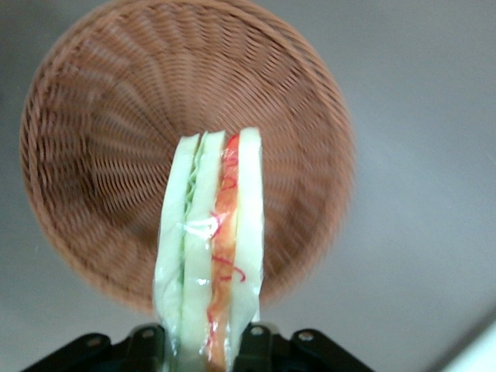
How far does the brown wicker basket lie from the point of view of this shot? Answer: 29.0 centimeters
